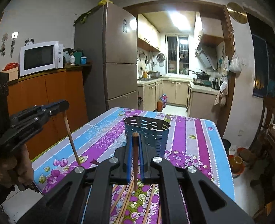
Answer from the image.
Operator: What's the length of the vector from the blue perforated metal utensil holder located at (x=149, y=135) to the point at (x=202, y=76)?
(A) 2147 millimetres (B) 756 millimetres (C) 1274 millimetres
Robot: A
Operator: Which one is closer to the lens, the blue perforated metal utensil holder located at (x=149, y=135) or the point at (x=138, y=75), in this image?
(A) the blue perforated metal utensil holder located at (x=149, y=135) (B) the point at (x=138, y=75)
Robot: A
Operator: Out of the point at (x=220, y=175) and the point at (x=101, y=21), which is closer in?
(A) the point at (x=101, y=21) (B) the point at (x=220, y=175)
Robot: B
